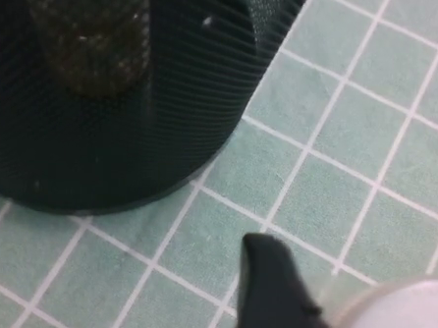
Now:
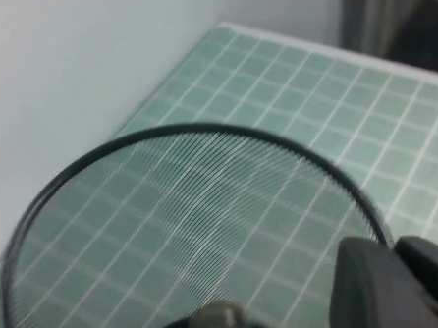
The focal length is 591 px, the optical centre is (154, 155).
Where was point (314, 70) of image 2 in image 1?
out of view
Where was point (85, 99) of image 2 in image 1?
out of view
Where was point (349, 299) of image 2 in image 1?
on the gripper
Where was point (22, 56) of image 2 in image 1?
out of view
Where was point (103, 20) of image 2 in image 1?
out of view
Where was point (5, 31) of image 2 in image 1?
out of view
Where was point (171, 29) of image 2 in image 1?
out of view
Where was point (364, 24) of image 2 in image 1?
out of view
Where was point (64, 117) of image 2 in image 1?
out of view
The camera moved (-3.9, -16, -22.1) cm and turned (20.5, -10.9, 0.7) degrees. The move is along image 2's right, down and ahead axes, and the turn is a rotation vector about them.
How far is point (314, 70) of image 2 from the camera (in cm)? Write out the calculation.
In image 1: out of view, so can't triangulate
Estimated depth ≈ 71.1 cm
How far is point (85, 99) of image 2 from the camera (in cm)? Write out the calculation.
In image 1: out of view, so can't triangulate
Estimated depth ≈ 58.3 cm
